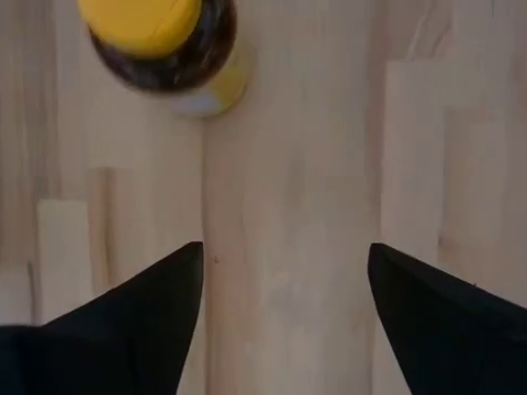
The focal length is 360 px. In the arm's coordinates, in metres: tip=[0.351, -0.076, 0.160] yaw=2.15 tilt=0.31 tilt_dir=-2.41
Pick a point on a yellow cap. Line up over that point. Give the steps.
Yellow cap: pixel (144, 26)
Going straight down, the gripper lands at: (285, 217)
Gap right in the picture: about -0.056 m
Gap up in the picture: about 0.086 m
Picture right, in the arm's axes = (cos(yaw), sin(yaw)) = (cos(2.15), sin(2.15)) = (-0.547, 0.837)
Picture up, in the arm's axes = (-sin(yaw), cos(yaw)) = (-0.837, -0.547)
Move = gap right * picture right + gap up * picture up = -0.056 * (-0.547, 0.837) + 0.086 * (-0.837, -0.547) = (-0.041, -0.094) m
Target = tip + move = (0.351, -0.076) + (-0.041, -0.094) = (0.310, -0.170) m
Distance to move = sqrt((-0.041)^2 + (-0.094)^2) = 0.103 m
Lined up already (within 0.02 m)? 0.103 >= 0.02, so no
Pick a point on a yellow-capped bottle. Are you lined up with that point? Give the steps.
Yellow-capped bottle: pixel (164, 40)
Going straight down, the gripper lands at: (285, 217)
Gap right in the picture: about -0.050 m
Gap up in the picture: about 0.082 m
Picture right, in the arm's axes = (cos(yaw), sin(yaw)) = (cos(2.15), sin(2.15)) = (-0.547, 0.837)
Picture up, in the arm's axes = (-sin(yaw), cos(yaw)) = (-0.837, -0.547)
Move = gap right * picture right + gap up * picture up = -0.050 * (-0.547, 0.837) + 0.082 * (-0.837, -0.547) = (-0.041, -0.087) m
Target = tip + move = (0.351, -0.076) + (-0.041, -0.087) = (0.310, -0.163) m
Distance to move = sqrt((-0.041)^2 + (-0.087)^2) = 0.096 m
Lined up (within 0.02 m)? 0.096 >= 0.02, so no
